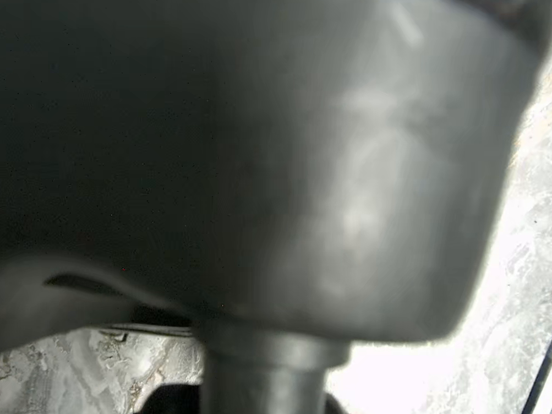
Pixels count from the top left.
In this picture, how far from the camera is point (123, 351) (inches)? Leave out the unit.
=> 9.4
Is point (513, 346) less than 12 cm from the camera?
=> No
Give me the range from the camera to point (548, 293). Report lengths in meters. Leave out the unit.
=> 0.256
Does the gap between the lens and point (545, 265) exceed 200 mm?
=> Yes
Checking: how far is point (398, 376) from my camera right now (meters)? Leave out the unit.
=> 0.247
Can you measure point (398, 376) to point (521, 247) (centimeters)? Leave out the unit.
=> 11.4
